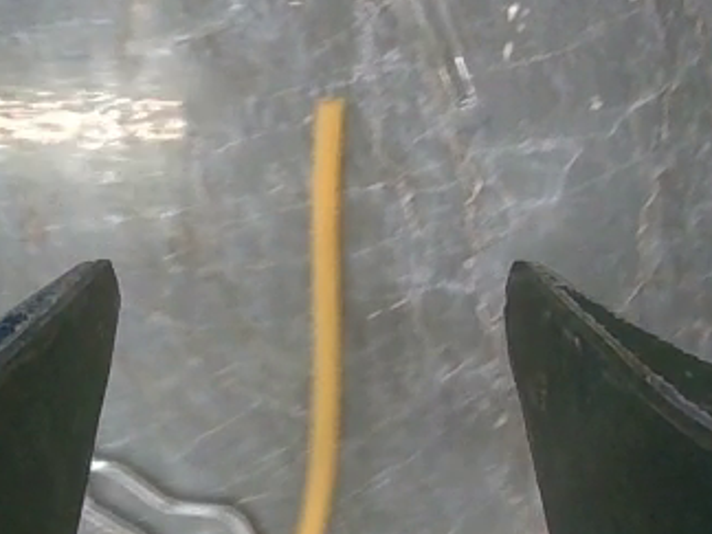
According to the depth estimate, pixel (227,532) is 271 mm from the camera.
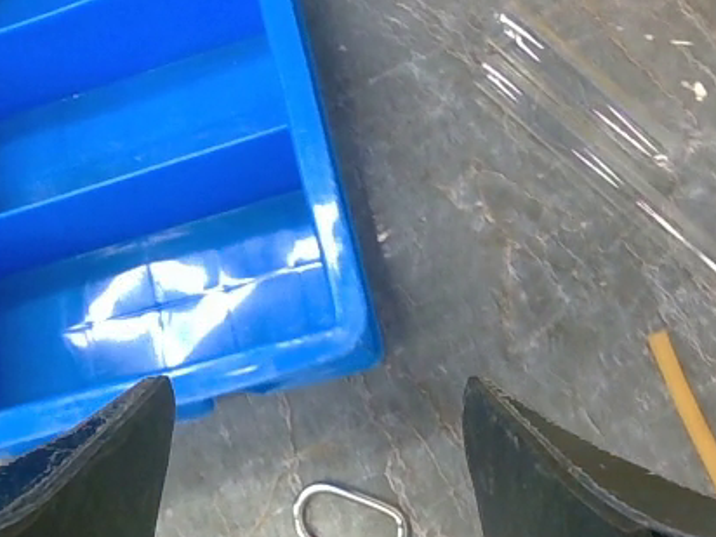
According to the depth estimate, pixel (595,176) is 292 mm from the camera.
